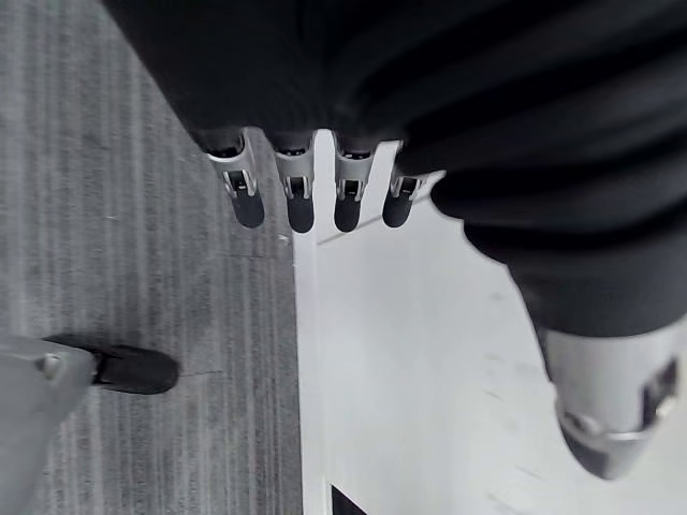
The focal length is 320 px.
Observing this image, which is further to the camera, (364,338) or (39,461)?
(364,338)

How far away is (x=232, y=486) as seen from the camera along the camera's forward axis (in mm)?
564

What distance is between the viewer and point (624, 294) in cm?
6.2

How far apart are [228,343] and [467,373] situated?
0.426 metres

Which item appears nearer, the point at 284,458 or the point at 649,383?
the point at 649,383

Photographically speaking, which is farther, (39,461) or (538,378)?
(39,461)

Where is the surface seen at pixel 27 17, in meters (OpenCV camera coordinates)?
(-0.468, -0.358, 0.450)

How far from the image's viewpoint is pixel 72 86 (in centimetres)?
47.4

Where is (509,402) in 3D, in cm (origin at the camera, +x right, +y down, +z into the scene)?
(12.5, 10.9, 25.7)

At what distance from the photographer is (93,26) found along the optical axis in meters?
0.494

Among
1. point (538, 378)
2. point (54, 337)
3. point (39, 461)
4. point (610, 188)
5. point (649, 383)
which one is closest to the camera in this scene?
point (610, 188)

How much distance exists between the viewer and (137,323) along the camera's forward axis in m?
0.503

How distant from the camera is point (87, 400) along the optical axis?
0.472m

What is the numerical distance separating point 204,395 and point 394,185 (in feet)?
1.789

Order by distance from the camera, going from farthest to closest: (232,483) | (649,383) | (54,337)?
1. (232,483)
2. (54,337)
3. (649,383)

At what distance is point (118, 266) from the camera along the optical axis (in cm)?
49.1

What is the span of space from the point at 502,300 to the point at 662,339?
20.3 cm

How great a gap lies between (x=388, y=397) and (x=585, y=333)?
1.205 ft

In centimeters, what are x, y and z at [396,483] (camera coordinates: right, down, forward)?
(5.5, 26.5, 39.4)

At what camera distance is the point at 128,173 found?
50.2cm

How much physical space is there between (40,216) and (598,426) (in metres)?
0.625

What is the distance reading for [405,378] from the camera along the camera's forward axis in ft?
1.227
